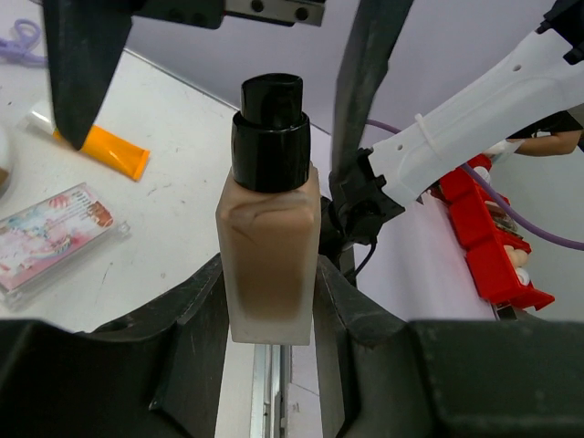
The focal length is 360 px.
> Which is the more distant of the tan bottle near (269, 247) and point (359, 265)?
Point (359, 265)
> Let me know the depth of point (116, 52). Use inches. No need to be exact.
~5 in
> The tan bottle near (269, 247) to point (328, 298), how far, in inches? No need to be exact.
~1 in
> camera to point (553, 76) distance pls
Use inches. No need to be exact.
~12 in
